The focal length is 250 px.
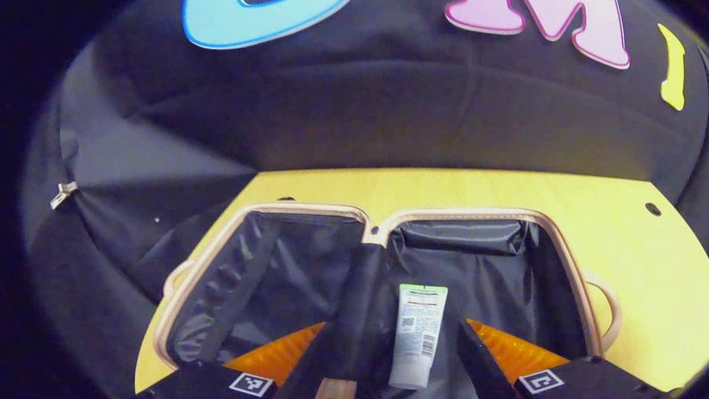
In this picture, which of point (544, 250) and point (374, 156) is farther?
point (374, 156)

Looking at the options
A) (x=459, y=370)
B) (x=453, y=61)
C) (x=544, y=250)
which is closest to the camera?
(x=459, y=370)

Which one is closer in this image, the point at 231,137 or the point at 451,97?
the point at 451,97

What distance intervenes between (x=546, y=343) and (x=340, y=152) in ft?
1.56

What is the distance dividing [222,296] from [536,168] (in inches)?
23.95

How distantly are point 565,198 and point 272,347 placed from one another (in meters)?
0.57

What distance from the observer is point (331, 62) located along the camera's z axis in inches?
12.23

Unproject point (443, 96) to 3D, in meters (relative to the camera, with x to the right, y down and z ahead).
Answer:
(0.129, -0.182, 0.335)

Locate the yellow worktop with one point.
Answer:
(644, 272)

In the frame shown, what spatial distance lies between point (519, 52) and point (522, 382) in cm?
40.8

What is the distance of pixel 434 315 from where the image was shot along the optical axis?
0.23m

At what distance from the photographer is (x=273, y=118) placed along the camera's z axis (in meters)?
0.42

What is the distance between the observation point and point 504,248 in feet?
0.91

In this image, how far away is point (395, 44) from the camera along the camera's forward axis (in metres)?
0.28

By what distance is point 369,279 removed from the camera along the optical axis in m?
0.24

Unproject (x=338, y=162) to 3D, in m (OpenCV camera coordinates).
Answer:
(-0.034, -0.088, 0.513)

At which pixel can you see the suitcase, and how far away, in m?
[395, 295], 0.263 m

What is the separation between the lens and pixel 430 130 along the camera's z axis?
397 mm

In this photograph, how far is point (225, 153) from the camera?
1.731 feet
